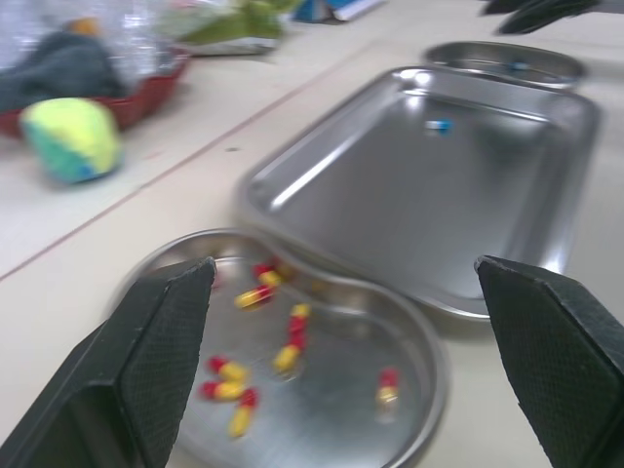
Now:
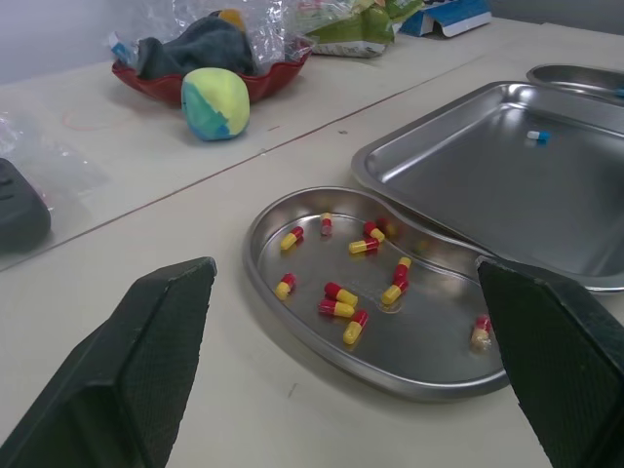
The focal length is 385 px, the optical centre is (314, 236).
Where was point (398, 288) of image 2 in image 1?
[294, 346]
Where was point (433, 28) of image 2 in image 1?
[327, 13]
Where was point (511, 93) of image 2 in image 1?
[407, 79]
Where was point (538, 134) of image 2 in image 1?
[437, 123]
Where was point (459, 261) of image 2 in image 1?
[359, 301]
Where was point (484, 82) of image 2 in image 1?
[379, 70]
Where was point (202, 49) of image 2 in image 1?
[51, 72]
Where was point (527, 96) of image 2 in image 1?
[425, 81]
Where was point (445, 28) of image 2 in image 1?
[337, 12]
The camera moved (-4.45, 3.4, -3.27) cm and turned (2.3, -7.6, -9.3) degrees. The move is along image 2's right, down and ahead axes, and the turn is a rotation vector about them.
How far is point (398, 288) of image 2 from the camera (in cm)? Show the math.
In image 1: (294, 346)
Lens distortion: small
Without the rotation = (294, 346) rotated by (-2.3, 7.6, 9.3) degrees = (326, 362)
Parallax in y = 362 - 288 = 74 px
Pixels from centre = 362 - 236 = 126 px
Depth = (focal length * move down - pixels from centre * move ahead) / parallax = (385 * 3.4 - 126 * (-3.27)) / 74 = (1309 - (-412.02)) / 74 = 1721.02 / 74 = 23.3 cm
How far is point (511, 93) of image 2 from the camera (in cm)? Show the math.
In image 1: (407, 79)
Lens distortion: small
Without the rotation = (407, 79) rotated by (-2.3, 7.6, 9.3) degrees = (485, 112)
Parallax in x = 485 - 511 = -26 px
Pixels from centre = 485 - 314 = 171 px
Depth = (focal length * move right - pixels from centre * move ahead) / parallax = (385 * (-4.45) - 171 * (-3.27)) / (-26) = (-1713.25 - (-559.17)) / (-26) = -1154.08 / (-26) = 44.4 cm
